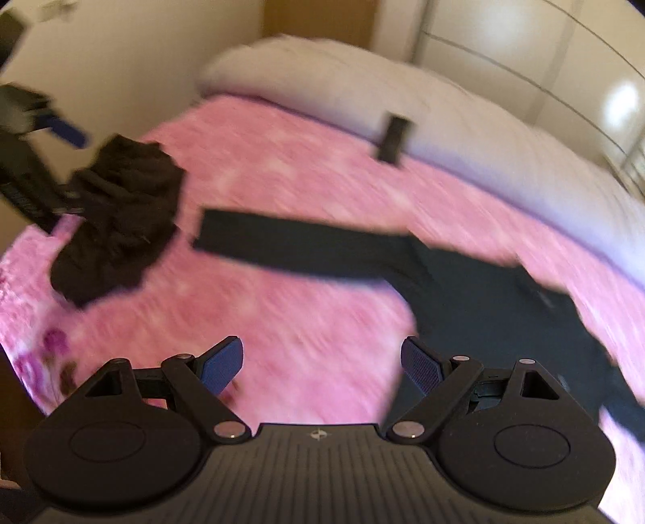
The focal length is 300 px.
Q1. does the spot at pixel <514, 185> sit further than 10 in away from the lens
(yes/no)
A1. yes

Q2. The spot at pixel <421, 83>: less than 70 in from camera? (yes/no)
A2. yes

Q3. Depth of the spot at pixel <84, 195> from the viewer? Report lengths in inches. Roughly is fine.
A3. Roughly 15 in.

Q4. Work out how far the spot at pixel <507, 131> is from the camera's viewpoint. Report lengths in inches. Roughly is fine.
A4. Depth: 28 in.

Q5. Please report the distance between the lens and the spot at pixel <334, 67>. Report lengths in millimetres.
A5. It's 728 mm away.

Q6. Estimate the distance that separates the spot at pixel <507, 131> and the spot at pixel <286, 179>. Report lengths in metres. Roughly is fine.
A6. They're about 0.70 m apart.

